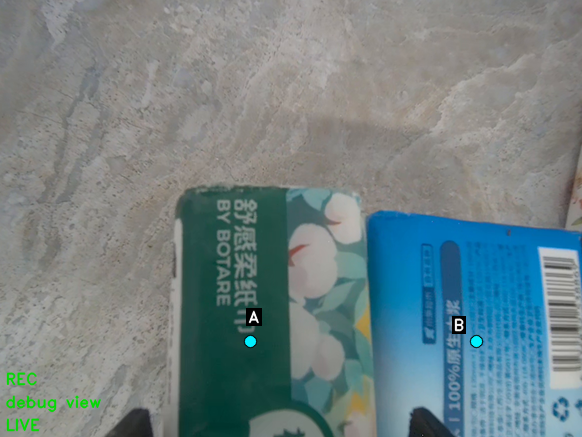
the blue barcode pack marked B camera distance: 114 mm
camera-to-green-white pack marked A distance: 84 mm
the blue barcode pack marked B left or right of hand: right
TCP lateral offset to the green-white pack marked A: left 8 mm
